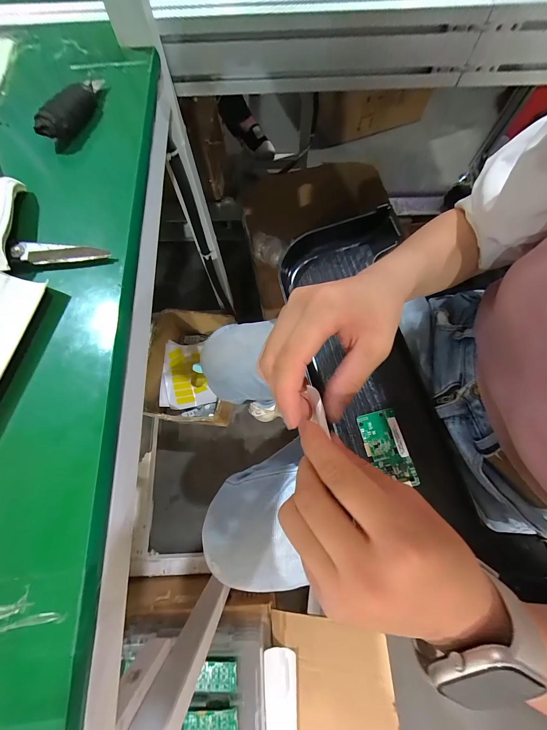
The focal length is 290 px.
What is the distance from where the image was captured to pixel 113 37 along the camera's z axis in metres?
0.32

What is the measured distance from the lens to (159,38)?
1.173ft

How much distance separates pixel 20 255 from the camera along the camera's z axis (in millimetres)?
235

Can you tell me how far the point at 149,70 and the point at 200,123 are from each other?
735 millimetres

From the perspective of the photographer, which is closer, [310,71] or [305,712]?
[310,71]

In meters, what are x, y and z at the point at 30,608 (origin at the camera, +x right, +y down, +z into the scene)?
(-0.147, 0.147, 0.174)

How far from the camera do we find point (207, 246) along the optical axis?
0.65 m

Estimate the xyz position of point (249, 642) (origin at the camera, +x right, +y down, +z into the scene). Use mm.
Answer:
(-46, 531, 549)

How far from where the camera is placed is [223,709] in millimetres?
518

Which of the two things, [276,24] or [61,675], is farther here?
[276,24]

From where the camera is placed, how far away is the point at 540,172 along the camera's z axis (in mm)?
211

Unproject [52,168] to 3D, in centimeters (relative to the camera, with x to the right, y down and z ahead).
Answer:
(-24.9, -22.1, 32.3)

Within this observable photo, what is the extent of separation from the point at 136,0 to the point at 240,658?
98.6 centimetres

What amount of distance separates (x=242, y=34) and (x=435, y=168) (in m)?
1.14

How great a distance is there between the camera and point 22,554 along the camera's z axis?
18.2cm

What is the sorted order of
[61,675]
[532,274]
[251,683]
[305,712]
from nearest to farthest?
[61,675] < [532,274] < [251,683] < [305,712]

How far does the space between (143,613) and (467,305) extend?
2.847 ft

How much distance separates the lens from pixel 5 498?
19.4 cm

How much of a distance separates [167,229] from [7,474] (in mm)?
1078

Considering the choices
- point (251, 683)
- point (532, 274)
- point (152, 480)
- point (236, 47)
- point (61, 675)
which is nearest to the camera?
point (61, 675)

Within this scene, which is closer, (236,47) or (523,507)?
(523,507)

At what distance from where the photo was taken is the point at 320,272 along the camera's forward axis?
1.484 ft

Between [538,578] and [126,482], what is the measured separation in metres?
0.42
